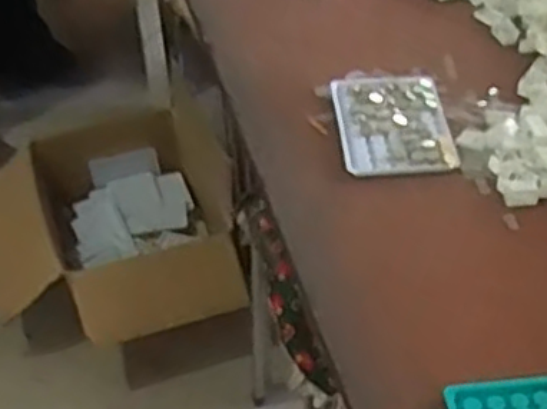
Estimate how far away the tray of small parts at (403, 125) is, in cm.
74.0
